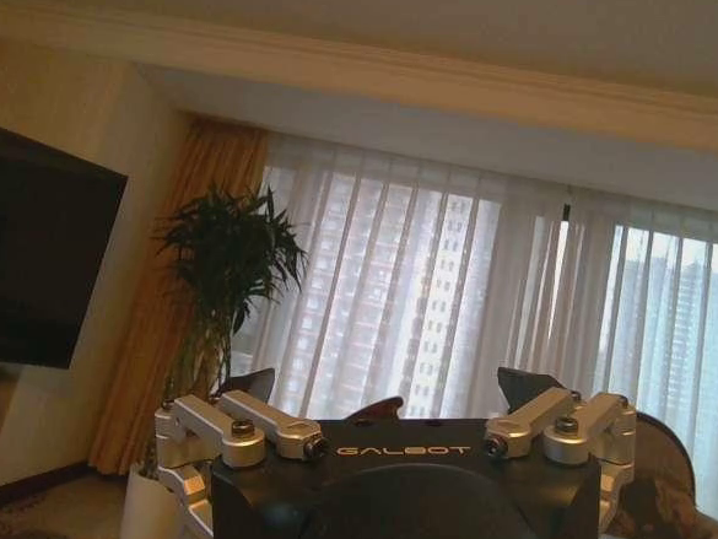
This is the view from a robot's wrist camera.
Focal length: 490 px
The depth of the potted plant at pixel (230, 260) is 2.21 meters.
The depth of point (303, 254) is 2.47 meters.
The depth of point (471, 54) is 2.08 meters.
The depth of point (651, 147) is 2.07 meters.
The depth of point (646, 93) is 2.02 meters.
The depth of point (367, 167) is 3.05 meters.
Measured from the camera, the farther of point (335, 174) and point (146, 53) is point (335, 174).
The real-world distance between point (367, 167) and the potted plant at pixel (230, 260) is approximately 1.22 meters.
